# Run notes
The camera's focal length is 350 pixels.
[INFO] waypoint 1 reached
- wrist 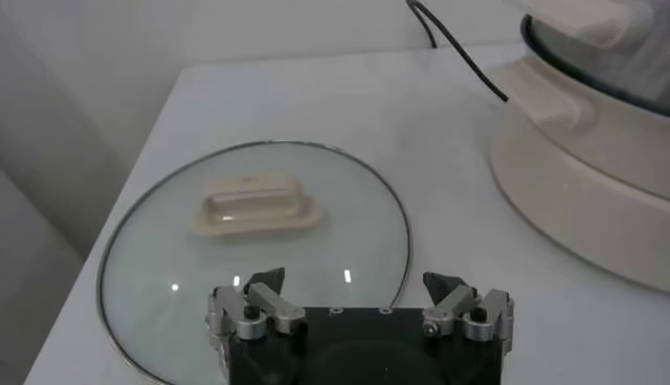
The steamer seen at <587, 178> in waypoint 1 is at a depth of 25.3 cm.
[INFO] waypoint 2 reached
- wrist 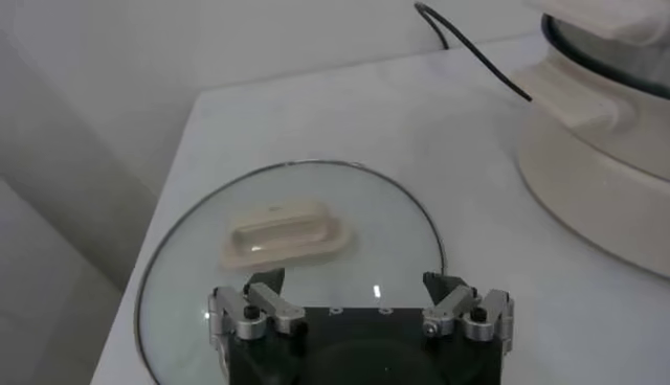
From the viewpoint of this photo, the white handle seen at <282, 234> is 28.5 cm away.
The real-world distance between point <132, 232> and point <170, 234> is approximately 46.5 cm.
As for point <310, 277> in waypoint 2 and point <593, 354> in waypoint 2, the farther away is point <310, 277> in waypoint 2.
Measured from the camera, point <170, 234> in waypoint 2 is 35.7 cm away.
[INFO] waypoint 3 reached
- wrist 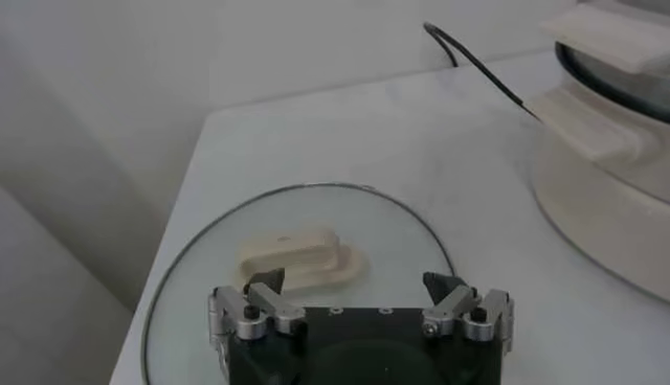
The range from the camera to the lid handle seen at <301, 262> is 27.8 cm.
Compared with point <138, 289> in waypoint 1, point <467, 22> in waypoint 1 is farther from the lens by 31.9 cm.
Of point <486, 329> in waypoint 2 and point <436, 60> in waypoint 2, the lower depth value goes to point <486, 329> in waypoint 2.
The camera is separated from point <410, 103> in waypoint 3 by 52.9 cm.
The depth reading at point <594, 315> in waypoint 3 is 25.6 cm.
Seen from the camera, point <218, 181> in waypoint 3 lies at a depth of 44.9 cm.
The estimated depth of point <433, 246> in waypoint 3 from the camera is 32.2 cm.
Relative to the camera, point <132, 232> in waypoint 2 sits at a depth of 73.8 cm.
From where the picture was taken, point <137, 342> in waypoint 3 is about 29.3 cm away.
